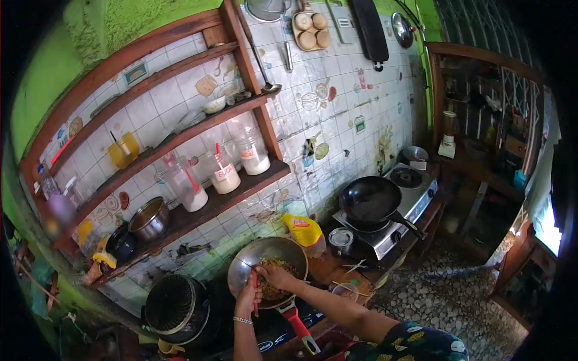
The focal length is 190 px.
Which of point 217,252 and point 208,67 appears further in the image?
point 217,252

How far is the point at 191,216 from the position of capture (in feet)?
1.80

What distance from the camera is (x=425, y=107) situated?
1.31 metres

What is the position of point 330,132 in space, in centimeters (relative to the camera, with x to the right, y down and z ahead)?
(22.1, -26.0, 84.3)

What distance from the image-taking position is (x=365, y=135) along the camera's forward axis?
98.3 centimetres

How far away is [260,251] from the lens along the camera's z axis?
2.634 ft

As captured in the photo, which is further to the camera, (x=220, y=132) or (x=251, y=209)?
(x=251, y=209)

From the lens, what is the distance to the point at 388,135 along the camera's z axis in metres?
1.10

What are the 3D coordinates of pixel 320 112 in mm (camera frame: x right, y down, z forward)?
(165, -332, 775)

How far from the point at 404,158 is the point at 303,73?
101.3 cm

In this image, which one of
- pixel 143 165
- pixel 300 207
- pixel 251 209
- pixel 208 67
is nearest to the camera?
pixel 143 165

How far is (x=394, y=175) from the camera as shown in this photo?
1061mm

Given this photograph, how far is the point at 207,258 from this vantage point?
0.78 meters

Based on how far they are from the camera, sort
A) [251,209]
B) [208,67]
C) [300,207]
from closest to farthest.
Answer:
1. [208,67]
2. [251,209]
3. [300,207]

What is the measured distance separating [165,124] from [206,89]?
0.579 ft

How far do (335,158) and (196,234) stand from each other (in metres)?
0.76

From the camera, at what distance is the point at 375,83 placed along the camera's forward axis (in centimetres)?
88.2

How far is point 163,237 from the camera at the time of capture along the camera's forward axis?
0.48m

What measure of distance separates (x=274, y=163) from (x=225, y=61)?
1.331 feet

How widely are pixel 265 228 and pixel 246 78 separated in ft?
2.15

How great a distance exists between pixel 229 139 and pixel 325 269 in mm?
741

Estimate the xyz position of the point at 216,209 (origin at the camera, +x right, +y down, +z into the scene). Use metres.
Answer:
(-0.205, 0.072, 0.533)

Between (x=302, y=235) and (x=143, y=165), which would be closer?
(x=143, y=165)
